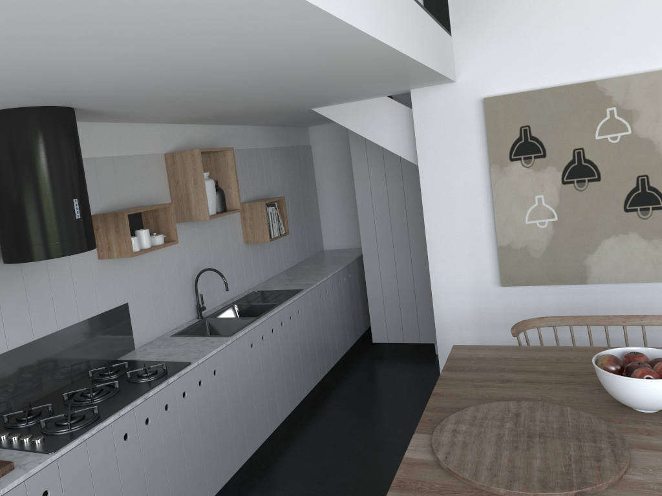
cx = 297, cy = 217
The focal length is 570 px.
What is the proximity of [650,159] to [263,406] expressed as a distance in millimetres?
2795

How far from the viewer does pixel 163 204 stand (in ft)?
11.5

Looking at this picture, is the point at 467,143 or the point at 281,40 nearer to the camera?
the point at 281,40

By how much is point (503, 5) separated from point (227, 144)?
2.33m

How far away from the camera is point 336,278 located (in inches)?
204

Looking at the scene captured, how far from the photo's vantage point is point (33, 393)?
2828mm

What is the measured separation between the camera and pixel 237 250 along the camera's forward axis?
474 cm

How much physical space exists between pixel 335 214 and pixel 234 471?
136 inches

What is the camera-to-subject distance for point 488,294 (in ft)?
12.5

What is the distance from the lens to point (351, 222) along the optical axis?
6324mm

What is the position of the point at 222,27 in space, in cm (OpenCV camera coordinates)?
(-21, -52, 157)

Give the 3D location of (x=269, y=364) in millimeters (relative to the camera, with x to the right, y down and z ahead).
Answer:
(-189, 1006, 3903)

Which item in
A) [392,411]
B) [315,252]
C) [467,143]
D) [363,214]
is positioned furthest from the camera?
[315,252]

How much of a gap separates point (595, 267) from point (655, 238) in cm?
36

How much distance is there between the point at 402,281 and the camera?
5282mm

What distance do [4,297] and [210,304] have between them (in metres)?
1.77

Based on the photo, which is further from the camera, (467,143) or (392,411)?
(392,411)

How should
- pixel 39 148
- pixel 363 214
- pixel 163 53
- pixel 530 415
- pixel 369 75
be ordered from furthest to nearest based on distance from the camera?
pixel 363 214 > pixel 369 75 > pixel 39 148 > pixel 530 415 > pixel 163 53

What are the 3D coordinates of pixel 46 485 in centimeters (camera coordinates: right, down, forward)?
(-96, 103, 219)

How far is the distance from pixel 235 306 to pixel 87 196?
1910mm

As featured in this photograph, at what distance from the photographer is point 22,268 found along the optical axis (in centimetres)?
283

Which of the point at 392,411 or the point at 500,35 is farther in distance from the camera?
the point at 392,411

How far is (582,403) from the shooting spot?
2.10 m
